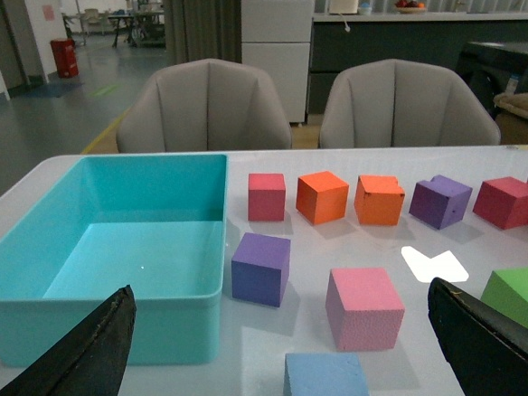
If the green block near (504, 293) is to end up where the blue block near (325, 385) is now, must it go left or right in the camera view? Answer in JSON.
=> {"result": "left"}
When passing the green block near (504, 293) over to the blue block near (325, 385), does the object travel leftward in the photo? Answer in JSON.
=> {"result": "yes"}
